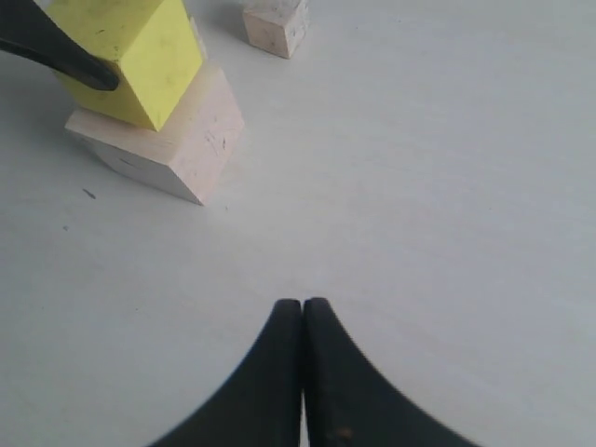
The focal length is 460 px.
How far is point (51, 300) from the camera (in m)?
0.351
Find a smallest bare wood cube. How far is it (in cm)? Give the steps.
Position in the image: (276, 23)
Edge pixels: (246, 29), (306, 29)
Size in pixels = 306 − 246 = 60 px
Physical size ≈ 5.2 cm
Distance from the camera = focal length × physical size / size in pixels = 460 × 5.2 / 60 = 39.9 cm
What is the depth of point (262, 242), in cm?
34.9
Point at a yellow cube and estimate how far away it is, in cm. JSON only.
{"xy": [143, 37], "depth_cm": 24.4}
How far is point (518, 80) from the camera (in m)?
0.374
